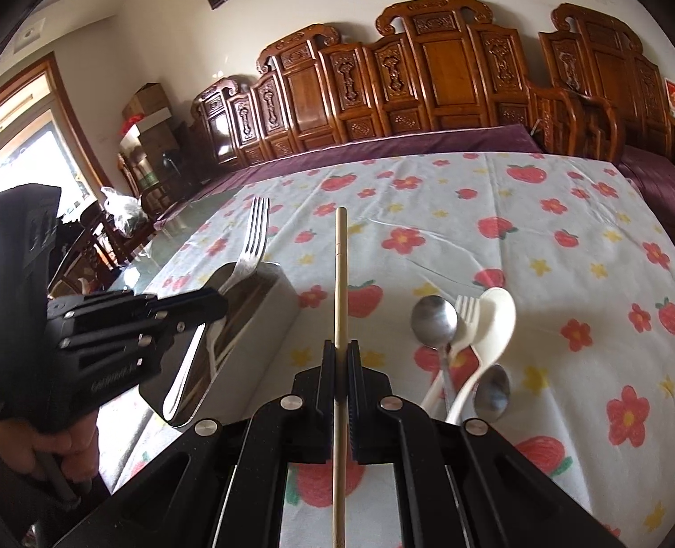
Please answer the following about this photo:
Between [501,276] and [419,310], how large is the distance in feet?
0.337

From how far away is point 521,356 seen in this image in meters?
0.185

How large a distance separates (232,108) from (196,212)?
1.033 m

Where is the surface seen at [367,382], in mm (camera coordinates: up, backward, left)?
(-38, -91, -10)

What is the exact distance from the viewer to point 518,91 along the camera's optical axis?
28.87 inches

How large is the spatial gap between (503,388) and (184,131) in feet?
7.599

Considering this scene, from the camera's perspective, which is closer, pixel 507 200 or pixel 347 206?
pixel 507 200

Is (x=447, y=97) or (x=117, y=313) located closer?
(x=117, y=313)

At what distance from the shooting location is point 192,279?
0.468 m

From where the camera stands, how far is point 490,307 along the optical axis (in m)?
0.205

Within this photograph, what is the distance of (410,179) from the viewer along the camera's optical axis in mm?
472

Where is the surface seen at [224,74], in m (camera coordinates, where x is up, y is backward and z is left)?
(1.278, -1.286, 0.719)

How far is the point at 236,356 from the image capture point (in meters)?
0.229

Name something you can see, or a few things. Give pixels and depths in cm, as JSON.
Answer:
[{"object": "single pale wooden chopstick", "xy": [340, 267], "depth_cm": 13.4}]

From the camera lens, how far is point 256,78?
1.258 m

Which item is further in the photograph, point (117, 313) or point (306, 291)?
point (306, 291)

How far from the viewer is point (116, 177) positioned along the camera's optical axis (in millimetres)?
1539

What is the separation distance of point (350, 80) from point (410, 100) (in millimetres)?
302
